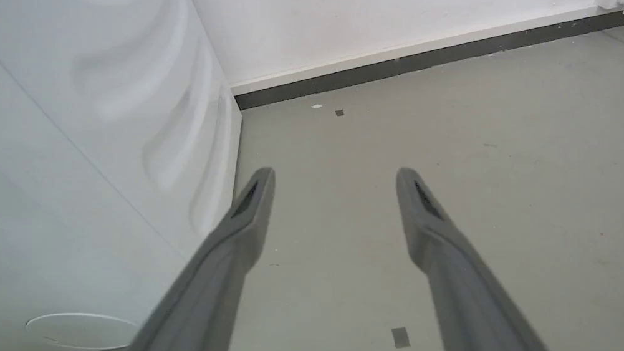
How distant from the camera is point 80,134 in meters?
0.236

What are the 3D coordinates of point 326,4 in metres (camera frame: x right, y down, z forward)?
(0.028, -0.348, 0.602)

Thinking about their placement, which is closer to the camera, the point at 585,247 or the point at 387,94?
the point at 585,247

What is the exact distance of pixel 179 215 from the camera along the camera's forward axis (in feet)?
1.155

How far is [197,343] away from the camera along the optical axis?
0.061 m

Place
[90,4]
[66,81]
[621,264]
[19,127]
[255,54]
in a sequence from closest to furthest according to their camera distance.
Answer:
[19,127] → [66,81] → [90,4] → [621,264] → [255,54]

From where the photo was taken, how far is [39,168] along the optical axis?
198mm

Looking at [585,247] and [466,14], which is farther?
[466,14]

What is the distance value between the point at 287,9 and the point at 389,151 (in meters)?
0.352

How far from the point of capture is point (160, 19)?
41.3cm

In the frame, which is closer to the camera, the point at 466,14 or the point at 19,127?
the point at 19,127

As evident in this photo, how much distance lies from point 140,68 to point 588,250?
1.909 ft

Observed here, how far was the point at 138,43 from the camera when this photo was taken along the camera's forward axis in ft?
1.135

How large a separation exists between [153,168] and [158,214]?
4.8cm

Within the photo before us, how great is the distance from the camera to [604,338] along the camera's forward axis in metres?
0.300

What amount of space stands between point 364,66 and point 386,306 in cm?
52.4

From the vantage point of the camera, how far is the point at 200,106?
19.42 inches

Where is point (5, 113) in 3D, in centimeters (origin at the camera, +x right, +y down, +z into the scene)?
(-18.2, -3.7, 18.2)

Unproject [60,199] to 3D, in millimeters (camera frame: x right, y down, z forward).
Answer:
(-168, 16, 210)

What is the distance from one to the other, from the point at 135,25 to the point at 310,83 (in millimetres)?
421

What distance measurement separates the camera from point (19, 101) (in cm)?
19.1

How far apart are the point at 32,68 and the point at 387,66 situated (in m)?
0.644

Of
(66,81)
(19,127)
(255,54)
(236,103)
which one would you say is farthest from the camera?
(236,103)
